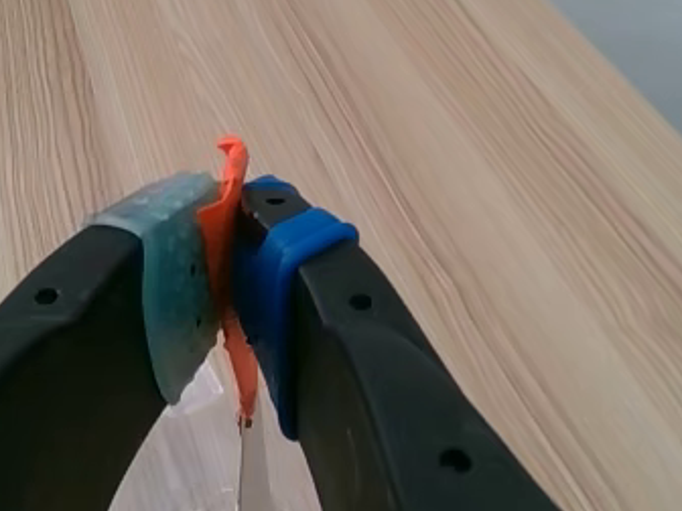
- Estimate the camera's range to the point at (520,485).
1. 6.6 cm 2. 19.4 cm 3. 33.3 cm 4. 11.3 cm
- 1
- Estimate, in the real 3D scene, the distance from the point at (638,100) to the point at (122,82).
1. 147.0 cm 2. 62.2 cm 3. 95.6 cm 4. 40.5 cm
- 4
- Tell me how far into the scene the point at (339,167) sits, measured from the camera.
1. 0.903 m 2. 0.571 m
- 2
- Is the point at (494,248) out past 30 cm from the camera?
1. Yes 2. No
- 1
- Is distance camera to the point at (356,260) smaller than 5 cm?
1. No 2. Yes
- 1
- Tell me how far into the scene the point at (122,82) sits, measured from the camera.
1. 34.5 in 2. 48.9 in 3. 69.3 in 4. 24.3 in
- 4
